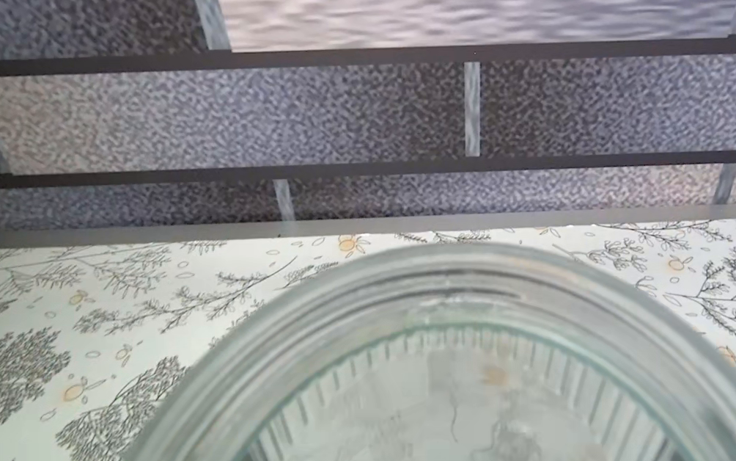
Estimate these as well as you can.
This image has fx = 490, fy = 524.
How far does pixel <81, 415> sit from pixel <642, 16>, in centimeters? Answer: 39.8
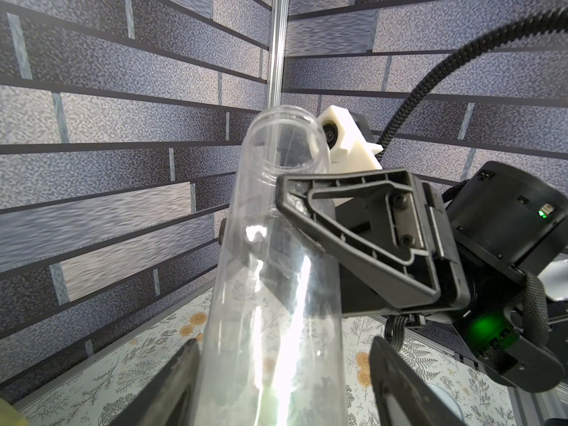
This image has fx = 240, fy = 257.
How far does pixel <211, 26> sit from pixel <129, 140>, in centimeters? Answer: 31.0
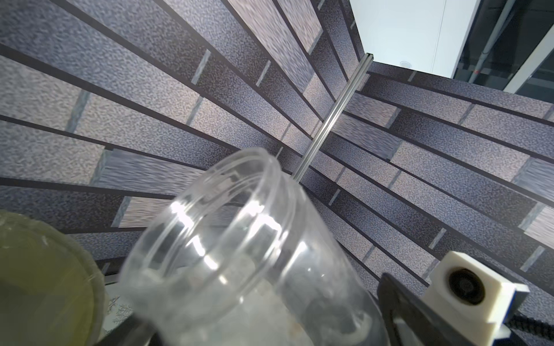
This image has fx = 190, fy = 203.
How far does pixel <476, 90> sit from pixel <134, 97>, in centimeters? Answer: 91.1
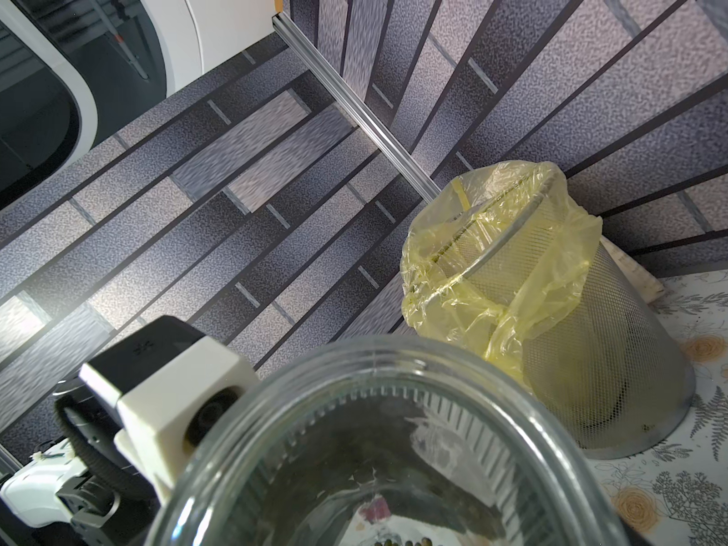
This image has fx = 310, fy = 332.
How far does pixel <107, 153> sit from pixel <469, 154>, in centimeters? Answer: 79.3
